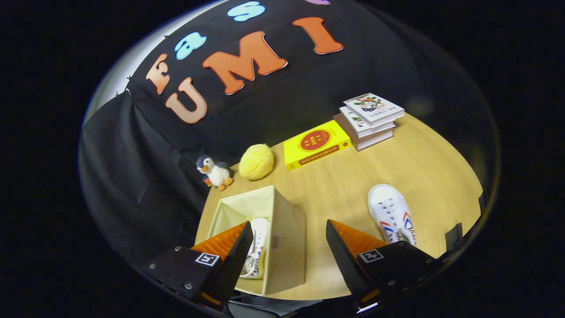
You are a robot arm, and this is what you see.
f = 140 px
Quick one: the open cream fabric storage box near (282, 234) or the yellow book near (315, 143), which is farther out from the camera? yellow book
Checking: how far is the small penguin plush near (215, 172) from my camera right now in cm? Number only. 68
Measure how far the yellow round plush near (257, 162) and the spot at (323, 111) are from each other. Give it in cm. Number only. 47
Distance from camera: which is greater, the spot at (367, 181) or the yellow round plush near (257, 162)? yellow round plush near (257, 162)
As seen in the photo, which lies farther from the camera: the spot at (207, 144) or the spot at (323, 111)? spot at (207, 144)
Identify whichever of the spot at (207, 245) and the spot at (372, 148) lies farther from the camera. spot at (372, 148)
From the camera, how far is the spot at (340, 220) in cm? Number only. 33
